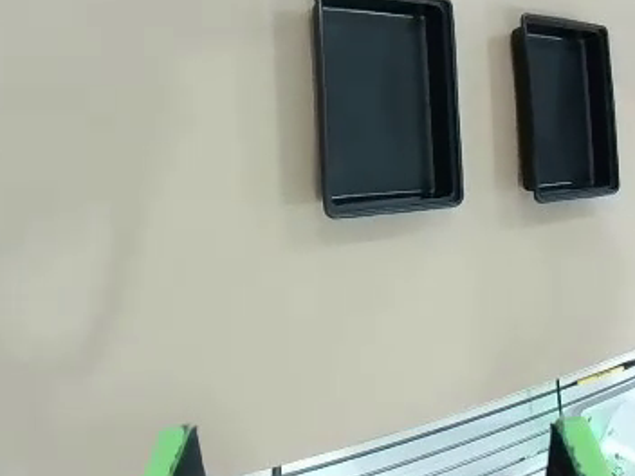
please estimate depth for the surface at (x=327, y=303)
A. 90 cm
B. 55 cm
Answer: B
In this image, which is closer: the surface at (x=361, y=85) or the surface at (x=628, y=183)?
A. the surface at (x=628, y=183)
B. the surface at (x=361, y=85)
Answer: B
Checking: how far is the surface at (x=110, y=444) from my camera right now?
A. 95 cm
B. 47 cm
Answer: B
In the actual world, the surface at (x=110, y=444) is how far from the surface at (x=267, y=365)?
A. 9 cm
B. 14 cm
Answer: B
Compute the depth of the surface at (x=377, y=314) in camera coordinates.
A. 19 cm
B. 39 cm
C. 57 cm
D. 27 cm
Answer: C
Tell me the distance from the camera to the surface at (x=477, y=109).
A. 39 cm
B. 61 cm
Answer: B
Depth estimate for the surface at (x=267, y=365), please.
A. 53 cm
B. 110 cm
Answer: A
